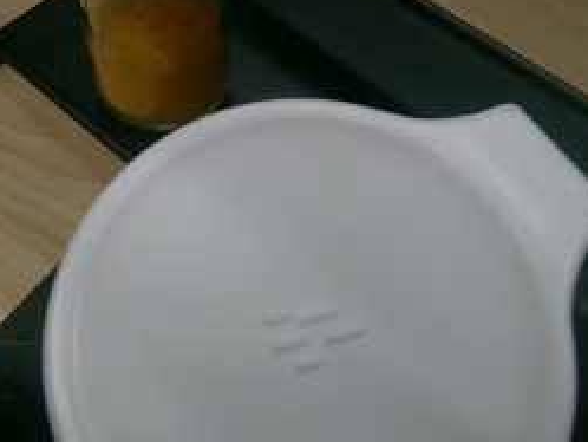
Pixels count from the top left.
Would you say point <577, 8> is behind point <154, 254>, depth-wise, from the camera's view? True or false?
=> true
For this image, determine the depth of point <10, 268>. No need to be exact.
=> Maybe 9in.
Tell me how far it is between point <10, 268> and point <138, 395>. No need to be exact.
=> Around 8in, point to point.
